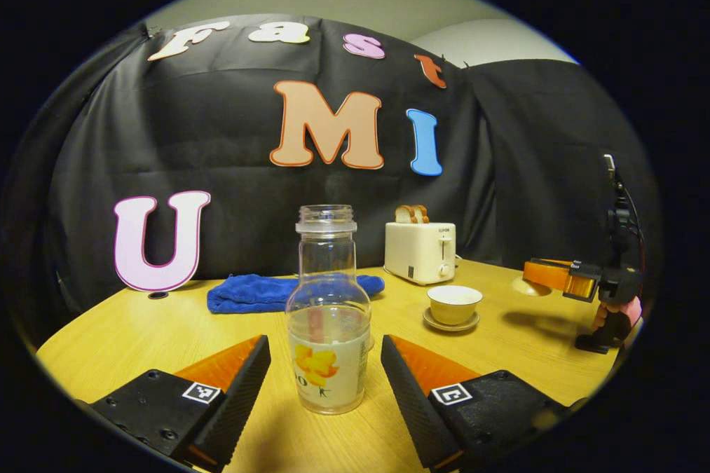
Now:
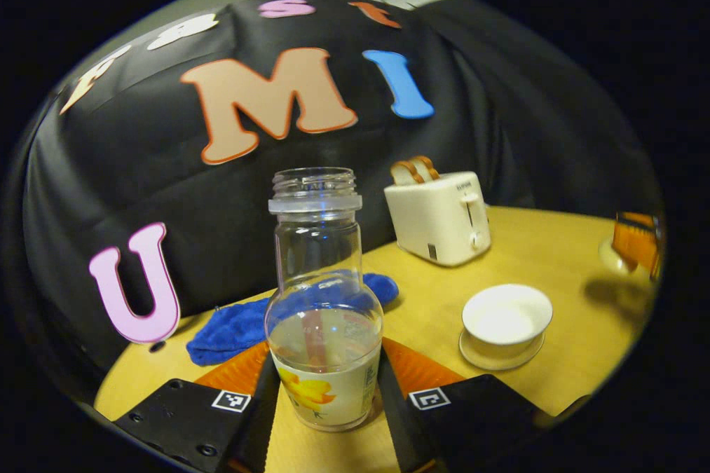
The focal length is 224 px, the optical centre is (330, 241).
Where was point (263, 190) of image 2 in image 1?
[301, 197]
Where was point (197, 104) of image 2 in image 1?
[279, 113]
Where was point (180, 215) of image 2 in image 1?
[227, 192]
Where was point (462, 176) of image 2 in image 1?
[445, 224]
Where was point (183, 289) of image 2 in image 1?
[204, 254]
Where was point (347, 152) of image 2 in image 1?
[367, 188]
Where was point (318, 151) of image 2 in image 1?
[349, 180]
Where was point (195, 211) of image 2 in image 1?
[242, 194]
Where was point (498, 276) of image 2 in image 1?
hidden
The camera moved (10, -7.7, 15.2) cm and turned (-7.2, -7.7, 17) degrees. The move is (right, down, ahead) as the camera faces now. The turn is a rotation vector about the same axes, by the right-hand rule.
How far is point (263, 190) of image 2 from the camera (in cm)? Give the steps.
Match in image 1: (301, 197)
Lens distortion: too large to triangulate
Estimated depth ≈ 47.6 cm
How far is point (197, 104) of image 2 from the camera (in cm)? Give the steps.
Match in image 1: (279, 113)
Lens distortion: too large to triangulate
Estimated depth ≈ 38.0 cm
